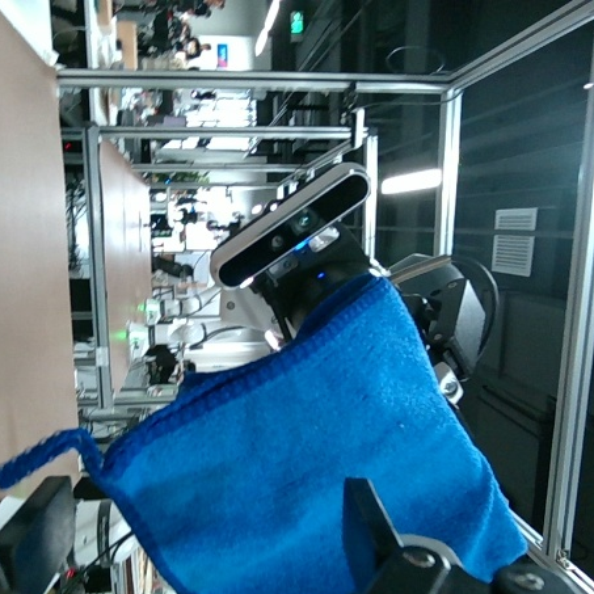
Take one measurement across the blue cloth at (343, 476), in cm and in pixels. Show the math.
True size ≈ 13.9 cm
Edges: (169, 583), (451, 411)
Size in pixels = √((451 - 169)² + (583 - 411)²) = 330 px
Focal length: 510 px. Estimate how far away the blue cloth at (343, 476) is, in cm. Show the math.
Depth = focal length · true size / size in pixels = 510 · 13.9 / 330 = 21.5 cm
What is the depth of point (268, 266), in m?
0.27
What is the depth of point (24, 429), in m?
1.09
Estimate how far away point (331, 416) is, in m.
0.21
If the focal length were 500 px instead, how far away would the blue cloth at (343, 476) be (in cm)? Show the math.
Depth = focal length · true size / size in pixels = 500 · 13.9 / 330 = 21.1 cm
